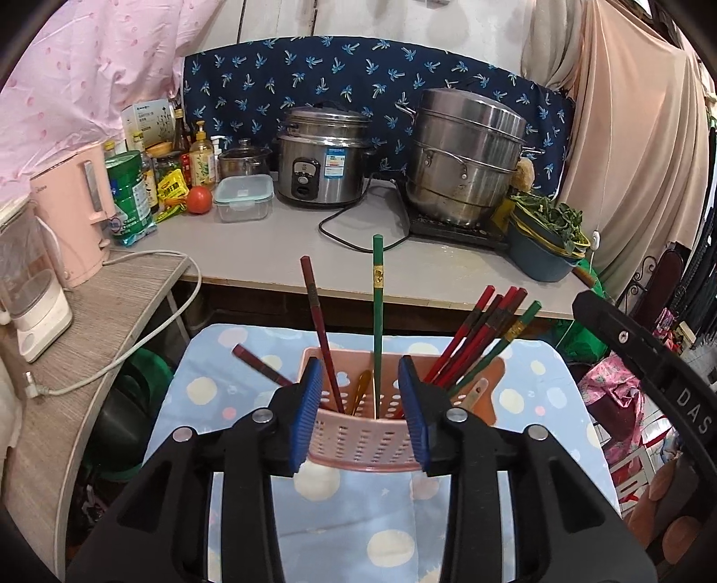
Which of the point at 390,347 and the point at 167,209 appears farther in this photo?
the point at 167,209

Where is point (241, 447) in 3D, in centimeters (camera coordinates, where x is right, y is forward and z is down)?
(-3.2, 6.1, 4.2)

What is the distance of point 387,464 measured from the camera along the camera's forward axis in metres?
0.256

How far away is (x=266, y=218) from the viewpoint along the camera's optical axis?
2.064ft

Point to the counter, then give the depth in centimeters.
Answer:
[278,250], 52.9 centimeters

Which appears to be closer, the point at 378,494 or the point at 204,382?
the point at 378,494

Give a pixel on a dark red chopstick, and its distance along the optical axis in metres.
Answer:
(319, 332), 0.217 metres

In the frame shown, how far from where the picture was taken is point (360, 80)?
2.248 feet

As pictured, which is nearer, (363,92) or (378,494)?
(378,494)

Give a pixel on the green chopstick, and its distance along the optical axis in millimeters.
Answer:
(377, 323), 213 millimeters

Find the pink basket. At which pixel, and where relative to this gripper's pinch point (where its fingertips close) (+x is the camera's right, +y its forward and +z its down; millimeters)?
[358, 437], offset (0, 76, 87)

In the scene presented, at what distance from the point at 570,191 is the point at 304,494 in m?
1.147

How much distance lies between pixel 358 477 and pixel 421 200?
596 millimetres

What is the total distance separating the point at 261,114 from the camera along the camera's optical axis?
773mm

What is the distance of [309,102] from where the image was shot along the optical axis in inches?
29.15

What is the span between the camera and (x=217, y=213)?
2.063 feet

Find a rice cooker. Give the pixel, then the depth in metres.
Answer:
[324, 162], 0.601 metres

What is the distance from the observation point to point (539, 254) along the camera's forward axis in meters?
0.540

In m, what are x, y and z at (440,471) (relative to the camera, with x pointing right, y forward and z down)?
(0.023, 0.064, 0.052)

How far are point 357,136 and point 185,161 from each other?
523 mm

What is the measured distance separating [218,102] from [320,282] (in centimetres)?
83.1

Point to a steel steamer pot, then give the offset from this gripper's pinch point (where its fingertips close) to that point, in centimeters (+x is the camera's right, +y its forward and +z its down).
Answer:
(466, 157), offset (23.0, 38.1, -32.2)

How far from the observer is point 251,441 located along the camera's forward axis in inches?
2.52
